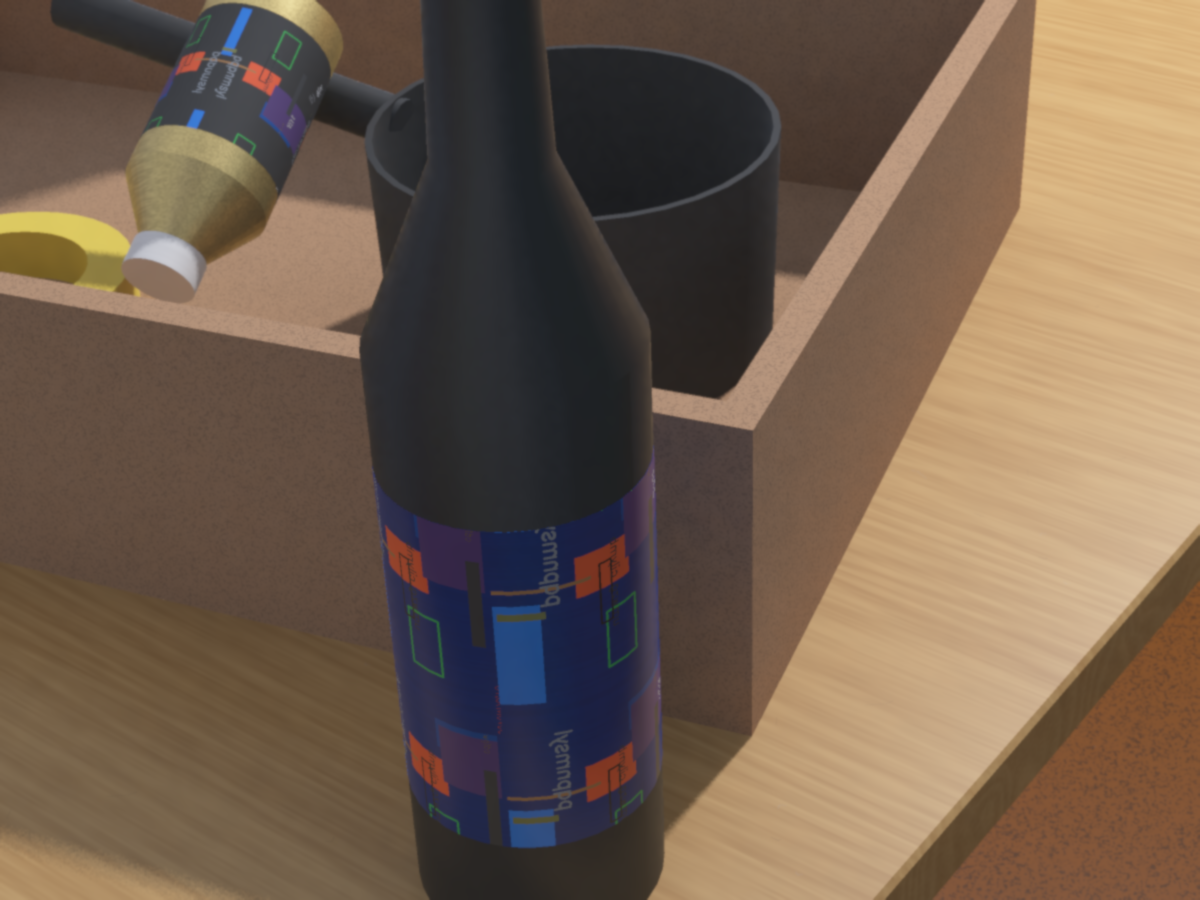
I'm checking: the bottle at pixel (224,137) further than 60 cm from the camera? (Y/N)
Y
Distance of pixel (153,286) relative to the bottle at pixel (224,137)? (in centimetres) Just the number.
6.4
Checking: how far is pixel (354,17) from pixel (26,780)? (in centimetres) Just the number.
50.6
